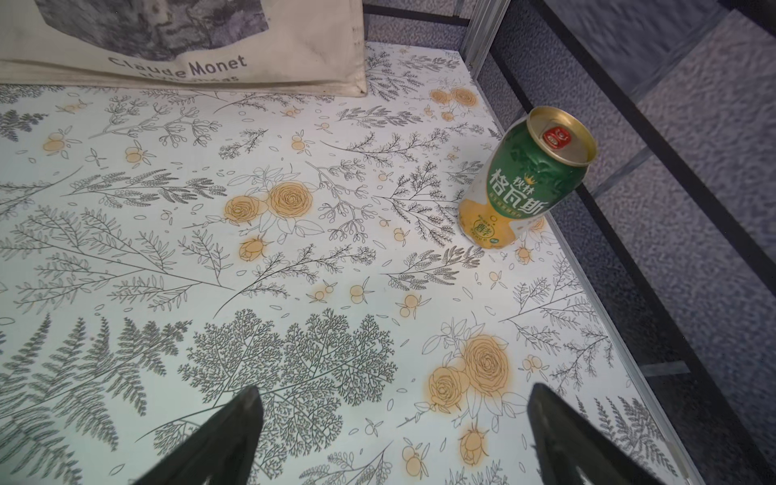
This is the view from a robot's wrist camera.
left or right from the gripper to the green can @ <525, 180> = Right.
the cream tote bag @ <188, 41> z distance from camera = 22.8 cm.
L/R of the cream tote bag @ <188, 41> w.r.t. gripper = Left.
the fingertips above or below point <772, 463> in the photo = Above.
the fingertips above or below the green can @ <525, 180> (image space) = Below.
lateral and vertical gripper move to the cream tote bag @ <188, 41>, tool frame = Left: 17.4 cm, then up: 12.8 cm.
